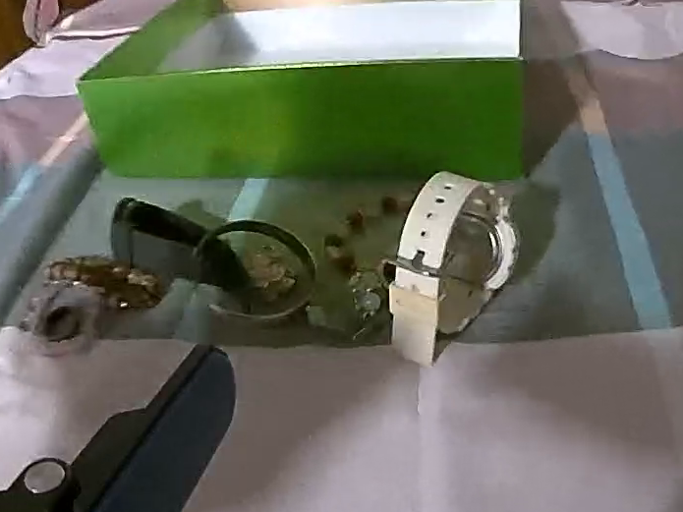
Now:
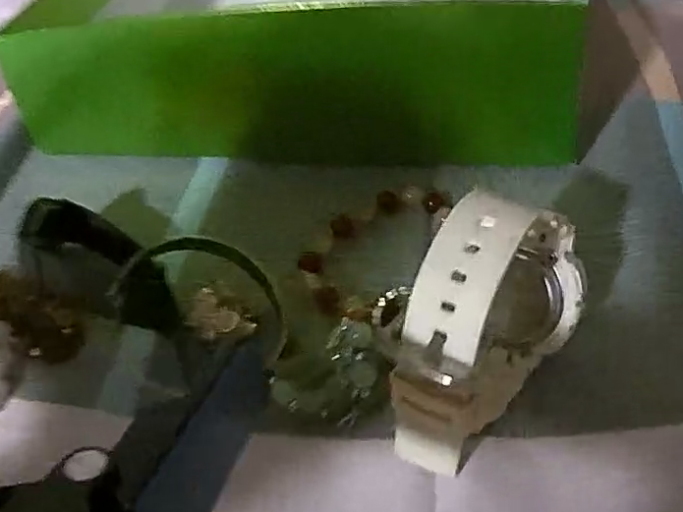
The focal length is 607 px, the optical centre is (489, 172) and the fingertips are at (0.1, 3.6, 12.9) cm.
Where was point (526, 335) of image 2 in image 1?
[480, 276]
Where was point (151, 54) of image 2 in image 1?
[204, 99]
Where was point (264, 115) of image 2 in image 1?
[293, 144]
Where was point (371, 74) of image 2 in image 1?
[374, 113]
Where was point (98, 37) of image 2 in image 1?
[162, 85]
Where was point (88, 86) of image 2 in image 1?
[153, 122]
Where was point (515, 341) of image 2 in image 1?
[473, 280]
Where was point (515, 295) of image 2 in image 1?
[470, 247]
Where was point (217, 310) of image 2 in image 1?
[269, 266]
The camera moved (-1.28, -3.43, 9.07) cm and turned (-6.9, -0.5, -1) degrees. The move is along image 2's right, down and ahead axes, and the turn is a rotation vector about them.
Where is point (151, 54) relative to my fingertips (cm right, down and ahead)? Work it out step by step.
Match in image 1: (204, 99)
Lens distortion: too large to triangulate
Depth ≈ 21.1 cm
Right of the camera ≈ -13.4 cm
Down from the camera ≈ -4.7 cm
Offset = (right, down, depth) - fingertips = (-13.4, -4.7, 21.1) - (0.1, 3.6, 12.9) = (-13.5, -8.3, 8.2) cm
Between the fingers? no
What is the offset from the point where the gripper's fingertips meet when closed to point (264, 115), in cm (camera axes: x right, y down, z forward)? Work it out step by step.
Match in image 1: (293, 144)
Lens distortion: small
Without the rotation = (293, 144) rotated by (6.9, 0.5, 1) degrees = (297, 67)
Parallax in y = 67 - 115 = -48 px
Pixels from centre = 67 - 172 = -105 px
Depth = (focal length * move down - pixels from centre * move ahead) / parallax = (607 * (-3.43) - (-105) * 9.07) / (-48) = (-2082.01 - (-952.35)) / (-48) = -1129.66 / (-48) = 23.5 cm
Right of the camera ≈ -9.2 cm
Down from the camera ≈ -2.3 cm
Offset = (right, down, depth) - fingertips = (-9.2, -2.3, 23.5) - (0.1, 3.6, 12.9) = (-9.3, -5.9, 10.6) cm
Between the fingers? no
